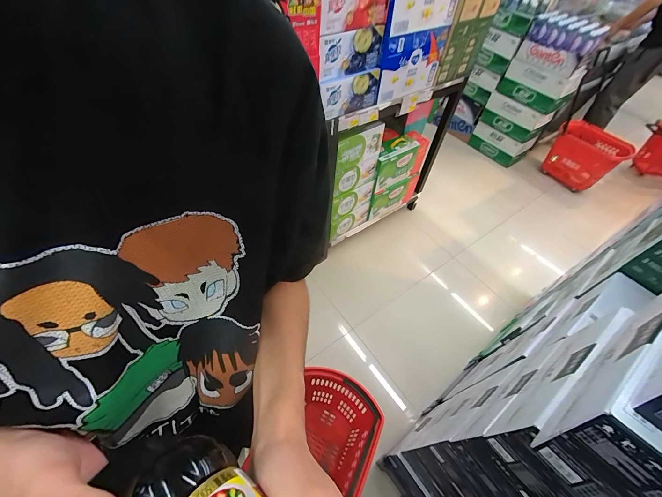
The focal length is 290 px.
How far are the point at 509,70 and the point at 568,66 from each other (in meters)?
0.308

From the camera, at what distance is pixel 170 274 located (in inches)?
9.10

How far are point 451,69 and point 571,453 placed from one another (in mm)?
1248

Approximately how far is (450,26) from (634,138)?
70.49 inches

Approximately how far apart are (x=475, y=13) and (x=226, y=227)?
4.044ft

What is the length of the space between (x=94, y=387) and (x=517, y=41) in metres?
2.216

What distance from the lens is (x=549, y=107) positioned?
5.259ft

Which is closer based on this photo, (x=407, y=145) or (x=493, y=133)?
(x=407, y=145)

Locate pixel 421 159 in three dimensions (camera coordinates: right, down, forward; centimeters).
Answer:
(46.6, -45.8, 148.5)

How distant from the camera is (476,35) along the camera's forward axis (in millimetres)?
1055

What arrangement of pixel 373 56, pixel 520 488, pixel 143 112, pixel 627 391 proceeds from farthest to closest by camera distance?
pixel 373 56
pixel 520 488
pixel 627 391
pixel 143 112

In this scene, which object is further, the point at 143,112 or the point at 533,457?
the point at 533,457

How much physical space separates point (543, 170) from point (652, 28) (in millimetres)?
807

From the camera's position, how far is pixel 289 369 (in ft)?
0.876

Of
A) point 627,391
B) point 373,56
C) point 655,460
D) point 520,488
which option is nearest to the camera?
point 655,460

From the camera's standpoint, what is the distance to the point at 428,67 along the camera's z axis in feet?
3.453

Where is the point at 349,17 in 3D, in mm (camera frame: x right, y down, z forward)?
(52, -629, 784)

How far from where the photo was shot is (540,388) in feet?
1.510

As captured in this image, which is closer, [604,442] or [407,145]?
[604,442]

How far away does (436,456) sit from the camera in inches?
26.14

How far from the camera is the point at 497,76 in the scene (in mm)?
1758

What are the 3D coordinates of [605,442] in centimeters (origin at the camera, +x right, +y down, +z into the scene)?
(24.6, 17.4, 25.8)

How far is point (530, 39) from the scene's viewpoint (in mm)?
1524
